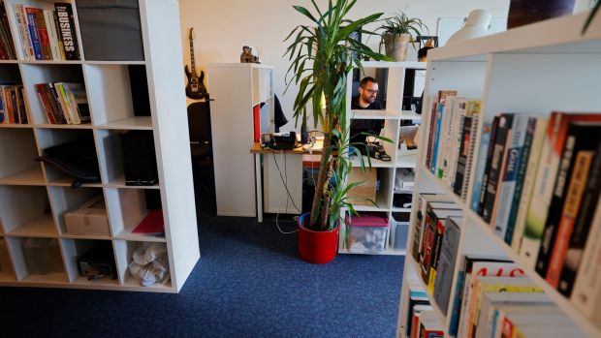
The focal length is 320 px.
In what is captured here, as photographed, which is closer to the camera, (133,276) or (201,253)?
(133,276)

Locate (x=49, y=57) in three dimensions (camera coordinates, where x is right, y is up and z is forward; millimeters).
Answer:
(-1376, 612, 1749)

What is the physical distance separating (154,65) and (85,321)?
155 centimetres

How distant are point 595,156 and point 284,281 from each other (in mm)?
2073

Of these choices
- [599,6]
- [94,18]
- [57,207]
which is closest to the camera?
[599,6]

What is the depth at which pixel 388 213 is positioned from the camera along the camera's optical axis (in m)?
2.54

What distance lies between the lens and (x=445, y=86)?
3.84 feet

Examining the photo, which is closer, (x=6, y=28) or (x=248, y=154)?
(x=6, y=28)

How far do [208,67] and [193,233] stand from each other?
1.47m

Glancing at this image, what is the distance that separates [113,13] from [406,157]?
6.93 ft

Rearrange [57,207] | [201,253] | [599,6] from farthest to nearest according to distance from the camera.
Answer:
[201,253]
[57,207]
[599,6]

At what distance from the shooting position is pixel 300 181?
10.1 feet

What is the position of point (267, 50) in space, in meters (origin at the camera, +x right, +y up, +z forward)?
(-0.46, 1.61, 4.35)

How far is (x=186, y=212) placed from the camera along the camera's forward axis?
7.46ft

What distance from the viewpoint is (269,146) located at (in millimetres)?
2885

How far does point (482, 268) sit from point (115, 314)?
206 cm

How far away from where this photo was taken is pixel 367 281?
90.4 inches

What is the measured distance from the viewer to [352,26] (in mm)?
1911

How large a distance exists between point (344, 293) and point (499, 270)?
150 cm

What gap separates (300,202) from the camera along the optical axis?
3150 millimetres

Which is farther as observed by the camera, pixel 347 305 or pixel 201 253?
pixel 201 253

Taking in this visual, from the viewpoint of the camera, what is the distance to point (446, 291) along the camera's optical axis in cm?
94

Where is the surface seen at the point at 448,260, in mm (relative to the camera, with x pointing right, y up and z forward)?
(439, -270, 945)
